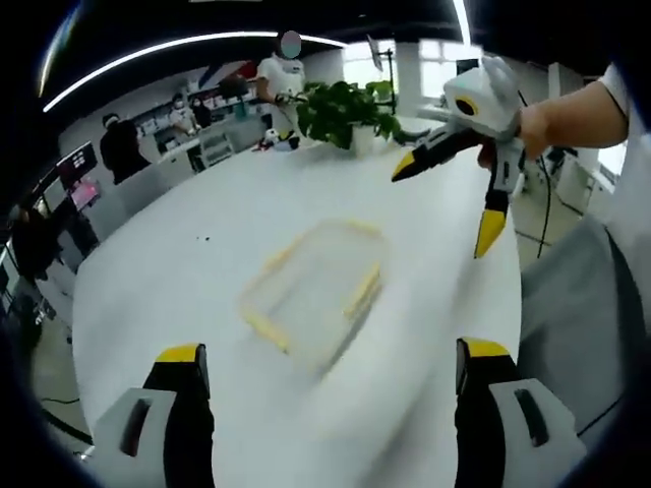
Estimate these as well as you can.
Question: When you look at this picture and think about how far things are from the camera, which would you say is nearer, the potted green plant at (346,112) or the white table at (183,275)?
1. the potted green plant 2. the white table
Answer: 2.

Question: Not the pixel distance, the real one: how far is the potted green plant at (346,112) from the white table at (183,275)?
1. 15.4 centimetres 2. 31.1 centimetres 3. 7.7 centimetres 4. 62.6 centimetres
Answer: 4.

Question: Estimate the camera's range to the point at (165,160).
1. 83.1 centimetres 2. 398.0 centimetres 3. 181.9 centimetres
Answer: 3.

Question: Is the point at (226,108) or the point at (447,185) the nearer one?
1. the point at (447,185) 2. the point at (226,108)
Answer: 1.

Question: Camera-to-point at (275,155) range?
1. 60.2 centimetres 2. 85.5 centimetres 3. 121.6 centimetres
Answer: 2.

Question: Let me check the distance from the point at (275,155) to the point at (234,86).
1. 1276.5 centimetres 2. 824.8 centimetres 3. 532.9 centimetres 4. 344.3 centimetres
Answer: 4.

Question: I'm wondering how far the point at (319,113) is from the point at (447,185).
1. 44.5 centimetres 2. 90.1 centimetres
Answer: 1.

